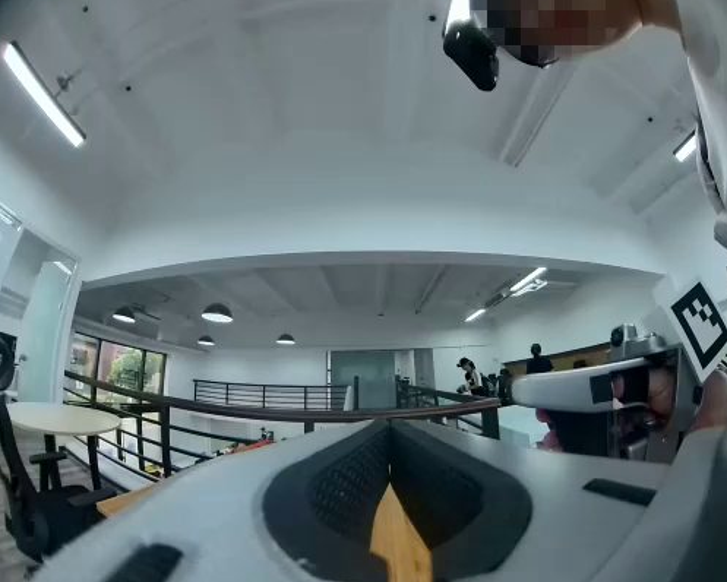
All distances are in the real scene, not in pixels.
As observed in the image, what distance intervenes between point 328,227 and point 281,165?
0.998 metres

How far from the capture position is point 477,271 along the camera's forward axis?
4.540 metres

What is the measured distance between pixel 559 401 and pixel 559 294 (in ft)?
19.693

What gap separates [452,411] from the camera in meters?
1.256

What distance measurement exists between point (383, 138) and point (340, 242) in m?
1.420

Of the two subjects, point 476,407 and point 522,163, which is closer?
point 476,407

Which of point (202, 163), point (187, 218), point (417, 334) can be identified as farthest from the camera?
point (417, 334)

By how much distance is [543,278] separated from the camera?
358.4cm

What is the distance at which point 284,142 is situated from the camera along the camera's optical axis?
2220mm

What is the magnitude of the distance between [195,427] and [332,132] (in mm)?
9313

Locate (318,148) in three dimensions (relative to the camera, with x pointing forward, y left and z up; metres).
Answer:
(2.135, 0.493, 1.509)

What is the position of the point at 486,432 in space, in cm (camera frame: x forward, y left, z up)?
(118.2, -82.4, -95.4)

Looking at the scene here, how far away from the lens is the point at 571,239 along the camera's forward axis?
1689mm

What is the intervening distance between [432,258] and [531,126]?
1808 mm

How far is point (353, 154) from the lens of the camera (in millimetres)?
2075

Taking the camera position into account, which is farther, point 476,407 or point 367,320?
point 367,320

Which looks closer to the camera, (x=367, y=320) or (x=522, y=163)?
(x=522, y=163)

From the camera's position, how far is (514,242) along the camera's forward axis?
1676mm

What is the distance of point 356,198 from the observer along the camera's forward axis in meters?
1.865

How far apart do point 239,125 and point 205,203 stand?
967 mm

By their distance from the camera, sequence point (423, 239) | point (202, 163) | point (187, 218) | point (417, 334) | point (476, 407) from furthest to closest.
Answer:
point (417, 334) > point (202, 163) > point (187, 218) > point (423, 239) > point (476, 407)

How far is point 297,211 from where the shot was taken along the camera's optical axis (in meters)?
1.839

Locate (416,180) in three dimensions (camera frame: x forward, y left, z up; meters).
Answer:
(1.931, -0.476, 1.043)
